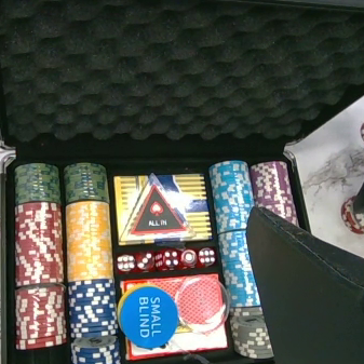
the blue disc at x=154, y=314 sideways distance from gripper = 2.0 cm right
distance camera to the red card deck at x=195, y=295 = 38.1 cm
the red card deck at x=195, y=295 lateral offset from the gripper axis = 5.8 cm right
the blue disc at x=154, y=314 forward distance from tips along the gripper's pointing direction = 5.1 cm
